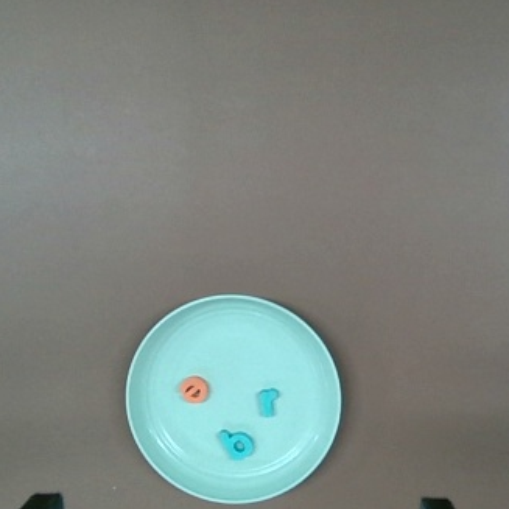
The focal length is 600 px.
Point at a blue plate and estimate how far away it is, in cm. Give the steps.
Position in the image: (254, 438)
Opposite edges: (126, 399), (340, 399)
Span in pixels = 340 - 126 = 214 px
Physical span ≈ 19.7 cm
Depth = focal length * physical span / span in pixels = 600 * 19.7 / 214 = 55.2 cm
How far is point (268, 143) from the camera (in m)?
0.547
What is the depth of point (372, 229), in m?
0.552
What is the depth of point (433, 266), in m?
0.554
